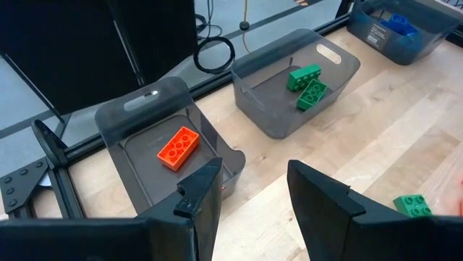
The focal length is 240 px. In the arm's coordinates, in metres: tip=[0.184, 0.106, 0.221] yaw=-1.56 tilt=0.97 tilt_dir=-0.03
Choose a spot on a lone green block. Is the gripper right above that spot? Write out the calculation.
Lone green block: pixel (412, 205)
Where the gripper would land: (232, 255)
Offset right in the picture ≈ 0.251 m
Offset up in the picture ≈ 0.057 m
Picture right, in the arm's axes = (cos(yaw), sin(yaw)) = (cos(-1.56), sin(-1.56)) = (0.011, -1.000)
Picture up, in the arm's axes = (-sin(yaw), cos(yaw)) = (1.000, 0.011)
Move = offset right × picture right + offset up × picture up = 0.251 × (0.011, -1.000) + 0.057 × (1.000, 0.011) = (0.060, -0.250) m
Target = tip + move = (0.184, 0.106) + (0.060, -0.250) = (0.244, -0.144) m
Distance to move = √(0.060² + (-0.250)²) = 0.257 m
Lined up (within 0.02 m)? 0.257 ≥ 0.02, so no
